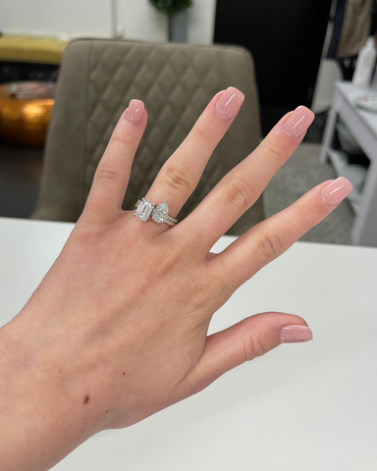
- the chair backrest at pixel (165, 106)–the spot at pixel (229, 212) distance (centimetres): 56.2
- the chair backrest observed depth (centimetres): 118.2
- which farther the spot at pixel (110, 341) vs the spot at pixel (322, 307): spot at pixel (322, 307)
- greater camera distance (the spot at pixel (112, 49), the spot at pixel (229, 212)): spot at pixel (112, 49)
